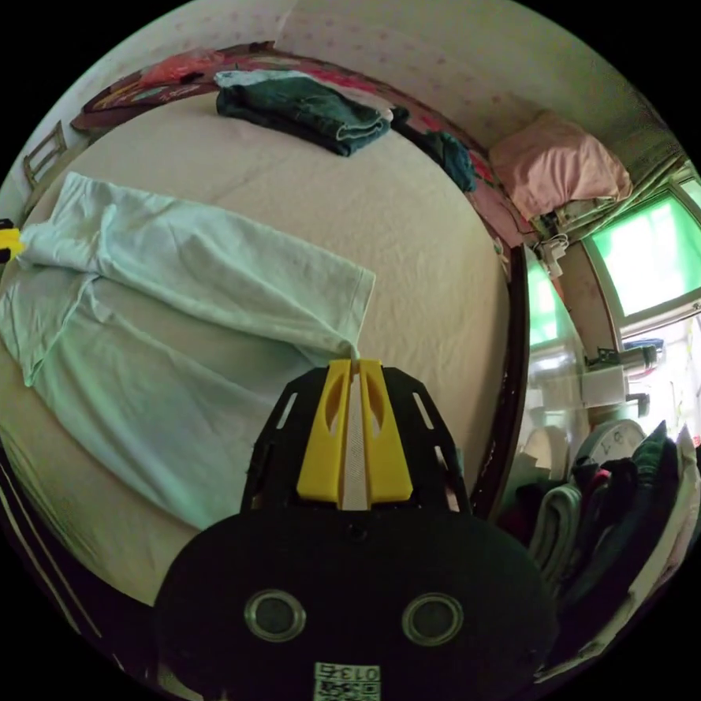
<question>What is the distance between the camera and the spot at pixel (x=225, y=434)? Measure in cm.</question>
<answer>13.7</answer>
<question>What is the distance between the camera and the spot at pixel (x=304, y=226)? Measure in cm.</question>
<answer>20.4</answer>
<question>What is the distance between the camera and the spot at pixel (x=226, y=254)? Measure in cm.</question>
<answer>16.4</answer>
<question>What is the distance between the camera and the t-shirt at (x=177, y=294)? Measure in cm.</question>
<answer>14.1</answer>
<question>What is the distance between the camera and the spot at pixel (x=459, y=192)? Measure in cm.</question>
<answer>36.4</answer>
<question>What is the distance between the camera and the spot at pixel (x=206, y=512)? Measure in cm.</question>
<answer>11.5</answer>
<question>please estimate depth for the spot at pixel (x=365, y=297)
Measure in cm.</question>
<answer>20.9</answer>
